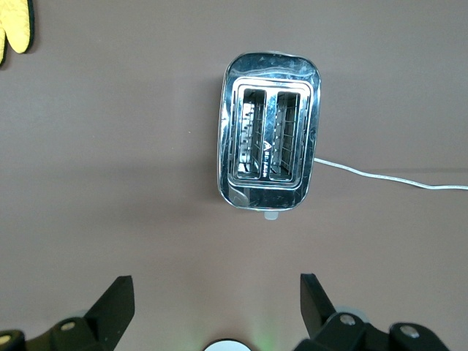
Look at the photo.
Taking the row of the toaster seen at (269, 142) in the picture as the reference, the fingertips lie below it.
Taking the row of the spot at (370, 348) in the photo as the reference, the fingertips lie above it.
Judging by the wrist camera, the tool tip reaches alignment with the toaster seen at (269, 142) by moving up.
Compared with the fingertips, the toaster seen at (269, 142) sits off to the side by 6.6 centimeters to the right.
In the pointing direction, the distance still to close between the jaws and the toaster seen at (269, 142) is 29.0 centimeters.
